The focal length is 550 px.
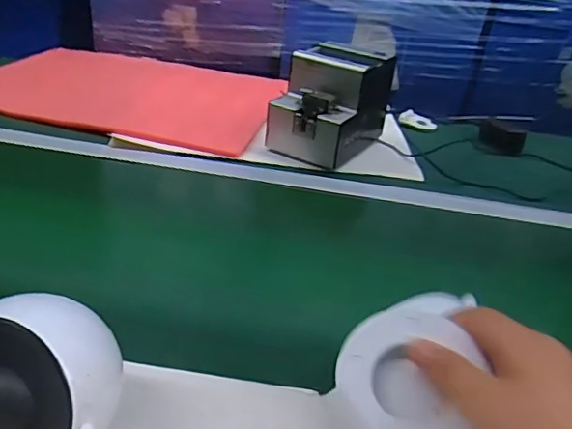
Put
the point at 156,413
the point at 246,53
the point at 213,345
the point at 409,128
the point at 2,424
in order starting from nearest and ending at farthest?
the point at 2,424
the point at 156,413
the point at 409,128
the point at 246,53
the point at 213,345

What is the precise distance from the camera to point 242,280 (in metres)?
1.46

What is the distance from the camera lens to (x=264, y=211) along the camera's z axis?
4.540 ft

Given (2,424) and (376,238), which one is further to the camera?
(376,238)

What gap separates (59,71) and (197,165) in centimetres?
42.9

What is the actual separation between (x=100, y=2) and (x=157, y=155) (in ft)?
1.67

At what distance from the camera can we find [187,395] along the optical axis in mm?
411

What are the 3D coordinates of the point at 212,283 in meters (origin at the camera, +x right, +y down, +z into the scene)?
(-0.202, 0.189, 1.487)

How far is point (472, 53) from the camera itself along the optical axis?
1146 mm

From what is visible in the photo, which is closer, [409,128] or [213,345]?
[409,128]

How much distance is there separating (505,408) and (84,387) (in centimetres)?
23.1

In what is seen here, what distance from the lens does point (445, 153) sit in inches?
36.46

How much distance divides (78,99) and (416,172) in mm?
622

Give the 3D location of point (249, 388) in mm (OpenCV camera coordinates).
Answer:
(-28, 133, 416)

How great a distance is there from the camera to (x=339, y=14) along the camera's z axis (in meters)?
1.15

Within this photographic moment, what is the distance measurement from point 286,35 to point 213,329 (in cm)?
80.5

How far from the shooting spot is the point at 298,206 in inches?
53.62

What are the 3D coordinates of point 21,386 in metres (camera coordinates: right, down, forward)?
(-0.150, 0.098, 0.306)

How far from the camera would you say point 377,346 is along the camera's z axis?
1.087ft

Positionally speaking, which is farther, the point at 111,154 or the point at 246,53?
the point at 246,53

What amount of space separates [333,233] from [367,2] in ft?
1.72

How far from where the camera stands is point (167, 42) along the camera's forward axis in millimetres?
1197

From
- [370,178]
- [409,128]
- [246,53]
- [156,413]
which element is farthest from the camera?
[246,53]
